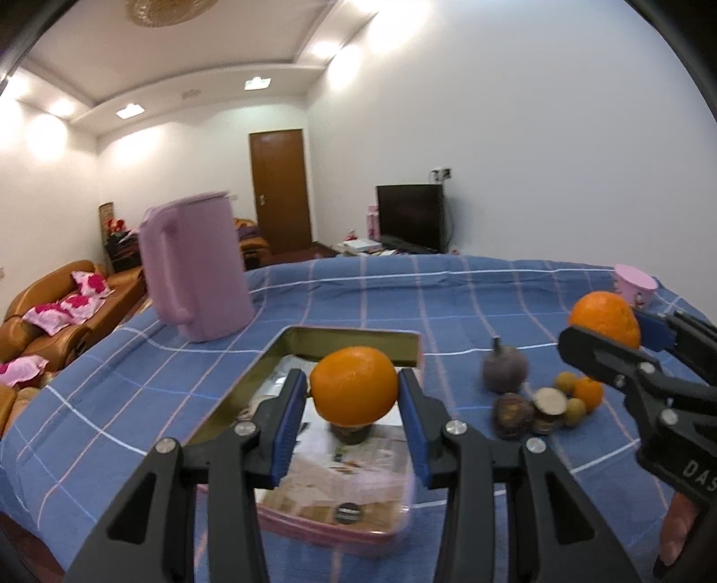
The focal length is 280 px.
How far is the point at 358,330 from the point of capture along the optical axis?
28.0 cm

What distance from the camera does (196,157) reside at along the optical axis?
319.1 centimetres

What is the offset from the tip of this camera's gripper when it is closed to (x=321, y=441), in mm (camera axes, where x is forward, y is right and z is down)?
(72, -23, 75)

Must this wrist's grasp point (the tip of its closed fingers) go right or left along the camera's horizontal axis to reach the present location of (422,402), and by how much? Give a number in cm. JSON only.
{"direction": "right", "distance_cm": 2.6}

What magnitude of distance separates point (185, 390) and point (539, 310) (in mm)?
520

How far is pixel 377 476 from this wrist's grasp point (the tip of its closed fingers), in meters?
0.097

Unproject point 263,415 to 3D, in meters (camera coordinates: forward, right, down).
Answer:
(0.086, -0.030, 0.038)

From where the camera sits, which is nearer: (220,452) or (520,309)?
(220,452)

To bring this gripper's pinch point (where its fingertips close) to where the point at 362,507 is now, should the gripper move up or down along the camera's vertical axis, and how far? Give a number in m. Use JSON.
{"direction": "down", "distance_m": 0.098}

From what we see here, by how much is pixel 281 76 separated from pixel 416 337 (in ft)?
13.692

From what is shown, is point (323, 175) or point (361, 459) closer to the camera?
point (361, 459)

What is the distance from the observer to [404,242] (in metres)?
1.958

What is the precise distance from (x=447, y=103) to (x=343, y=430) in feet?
6.165

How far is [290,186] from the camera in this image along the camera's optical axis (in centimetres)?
401.5

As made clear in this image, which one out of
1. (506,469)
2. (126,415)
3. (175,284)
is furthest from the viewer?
(175,284)

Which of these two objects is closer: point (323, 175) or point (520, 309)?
point (520, 309)

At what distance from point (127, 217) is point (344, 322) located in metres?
4.465

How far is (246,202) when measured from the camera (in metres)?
3.786

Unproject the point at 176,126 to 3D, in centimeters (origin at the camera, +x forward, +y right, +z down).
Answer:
(285.6, -265.6, -273.7)

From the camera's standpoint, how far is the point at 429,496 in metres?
0.149

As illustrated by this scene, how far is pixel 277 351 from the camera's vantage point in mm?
282

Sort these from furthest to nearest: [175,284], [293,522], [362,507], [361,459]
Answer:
1. [175,284]
2. [361,459]
3. [362,507]
4. [293,522]

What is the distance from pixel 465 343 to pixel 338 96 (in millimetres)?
3394

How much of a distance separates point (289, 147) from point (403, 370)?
15.029 feet

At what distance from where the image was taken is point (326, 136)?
3.130 meters

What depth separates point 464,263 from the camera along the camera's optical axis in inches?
17.24

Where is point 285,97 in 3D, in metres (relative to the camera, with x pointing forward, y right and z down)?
(3.404, -1.066, -3.393)
